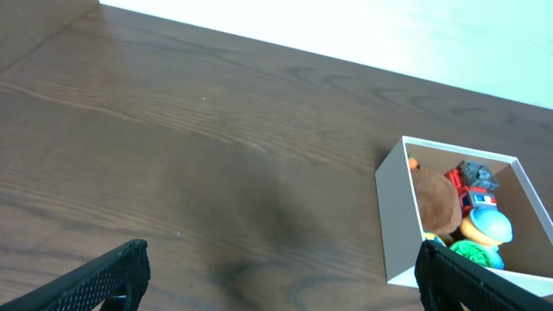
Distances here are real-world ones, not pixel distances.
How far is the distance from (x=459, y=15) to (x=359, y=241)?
0.520m

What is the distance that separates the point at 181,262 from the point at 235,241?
0.074 metres

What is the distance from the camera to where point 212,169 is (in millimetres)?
455

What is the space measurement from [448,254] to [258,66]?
2.002 ft

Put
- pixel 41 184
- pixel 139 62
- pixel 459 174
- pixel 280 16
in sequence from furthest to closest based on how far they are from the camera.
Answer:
pixel 280 16 > pixel 139 62 > pixel 459 174 > pixel 41 184

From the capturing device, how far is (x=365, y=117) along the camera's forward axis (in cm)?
58.7

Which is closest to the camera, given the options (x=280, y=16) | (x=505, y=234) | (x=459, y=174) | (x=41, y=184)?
(x=505, y=234)

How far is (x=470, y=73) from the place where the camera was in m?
0.674

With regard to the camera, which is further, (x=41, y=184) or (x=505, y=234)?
(x=41, y=184)

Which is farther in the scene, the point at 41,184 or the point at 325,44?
the point at 325,44

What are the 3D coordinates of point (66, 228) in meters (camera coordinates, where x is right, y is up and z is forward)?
(-0.280, -0.096, 0.365)

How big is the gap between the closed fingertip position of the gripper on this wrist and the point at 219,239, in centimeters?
31.5

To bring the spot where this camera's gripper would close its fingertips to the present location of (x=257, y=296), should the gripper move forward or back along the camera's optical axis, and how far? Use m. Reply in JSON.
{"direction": "forward", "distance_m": 0.256}

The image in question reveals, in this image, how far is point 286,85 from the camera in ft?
2.010

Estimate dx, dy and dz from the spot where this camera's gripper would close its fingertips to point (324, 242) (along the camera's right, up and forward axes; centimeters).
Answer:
(6.8, -9.2, 31.3)

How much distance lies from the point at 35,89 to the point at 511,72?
1001mm

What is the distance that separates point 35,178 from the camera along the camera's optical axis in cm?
40.1

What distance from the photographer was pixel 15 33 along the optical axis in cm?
53.2

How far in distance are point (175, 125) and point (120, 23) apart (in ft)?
1.207

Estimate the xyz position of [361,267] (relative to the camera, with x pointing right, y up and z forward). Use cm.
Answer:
(11.7, -15.7, 39.4)

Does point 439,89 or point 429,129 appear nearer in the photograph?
point 429,129

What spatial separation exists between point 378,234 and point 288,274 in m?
0.156

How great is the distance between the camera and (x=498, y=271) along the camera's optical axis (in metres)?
0.317

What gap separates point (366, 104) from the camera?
613mm

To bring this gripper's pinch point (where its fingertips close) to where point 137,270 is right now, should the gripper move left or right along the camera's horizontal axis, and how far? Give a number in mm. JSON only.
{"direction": "left", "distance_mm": 44}

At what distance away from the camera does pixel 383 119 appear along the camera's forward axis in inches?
23.25

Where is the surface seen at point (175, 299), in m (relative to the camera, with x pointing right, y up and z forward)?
(-0.124, -0.173, 0.336)
